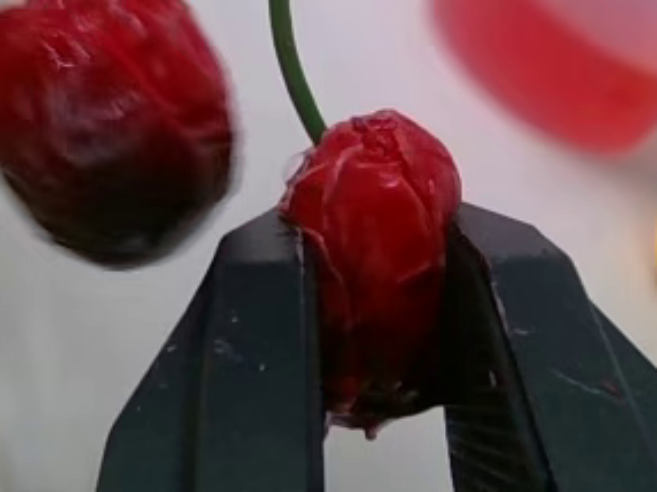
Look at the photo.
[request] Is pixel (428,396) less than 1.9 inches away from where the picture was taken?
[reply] no
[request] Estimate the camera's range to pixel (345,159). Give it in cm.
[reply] 8.6
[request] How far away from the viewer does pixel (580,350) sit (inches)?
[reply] 2.8
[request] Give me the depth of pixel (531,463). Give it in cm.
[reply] 6.4
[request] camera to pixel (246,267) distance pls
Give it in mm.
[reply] 77
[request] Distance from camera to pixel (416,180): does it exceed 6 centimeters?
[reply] yes
